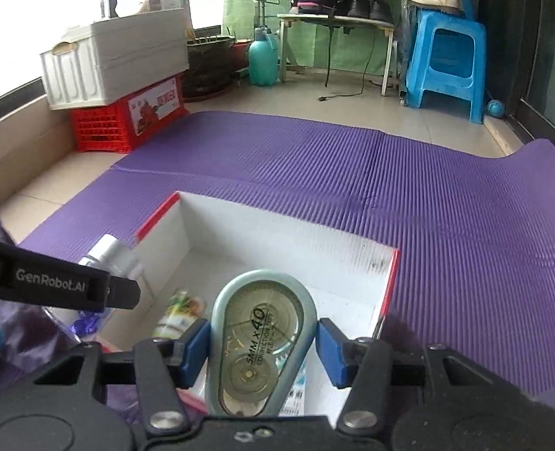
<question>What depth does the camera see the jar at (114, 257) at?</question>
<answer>7.4 inches or so.</answer>
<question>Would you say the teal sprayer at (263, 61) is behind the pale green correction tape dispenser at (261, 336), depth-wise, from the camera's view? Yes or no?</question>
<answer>Yes.</answer>
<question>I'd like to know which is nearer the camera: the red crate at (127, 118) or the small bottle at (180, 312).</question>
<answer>Closer: the small bottle</answer>
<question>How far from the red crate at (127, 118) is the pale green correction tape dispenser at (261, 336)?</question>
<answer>That's roughly 33.4 inches.</answer>
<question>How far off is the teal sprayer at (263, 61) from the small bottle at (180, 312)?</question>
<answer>It comes to 49.6 inches.</answer>
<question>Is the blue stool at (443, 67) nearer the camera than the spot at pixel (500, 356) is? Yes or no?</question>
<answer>No.</answer>
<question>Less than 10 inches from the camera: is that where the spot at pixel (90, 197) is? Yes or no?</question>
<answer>No.</answer>
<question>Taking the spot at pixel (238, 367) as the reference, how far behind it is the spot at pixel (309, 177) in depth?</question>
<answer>Roughly 22.1 inches.</answer>
